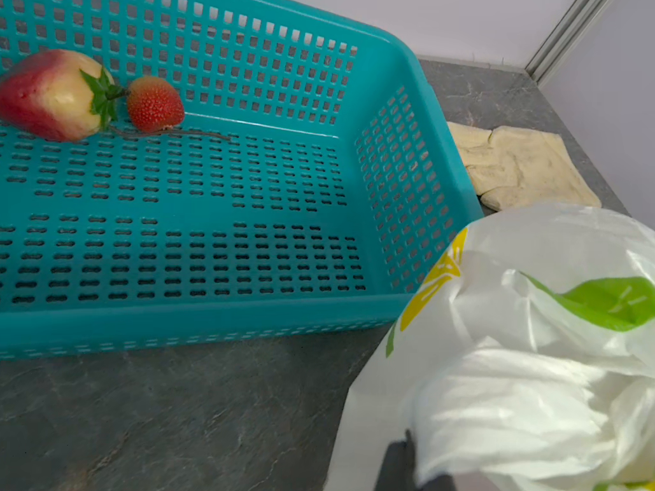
**Say the depth of the spot at pixel x=577, y=116. Report lengths in m.**
0.699 m

**Say the depth of the spot at pixel x=278, y=87. Report lengths in m.**
0.393 m

**Say the depth of the spot at pixel x=130, y=441. Report lengths in m.**
0.267 m

**Say the depth of the spot at pixel x=626, y=175. Report lengths in m.**
0.639 m

**Say the depth of the spot at pixel x=513, y=124. Report lengths in m.**
0.594 m

**Say the depth of the spot at pixel x=328, y=133. Report lengths in m.**
0.433 m

**How far off is the spot at pixel x=278, y=87 from the spot at pixel x=130, y=441? Report lengths in m.**
0.273 m

**Less than 0.8 m from the camera: is that where the spot at pixel x=22, y=41 is? Return a boolean.**
true

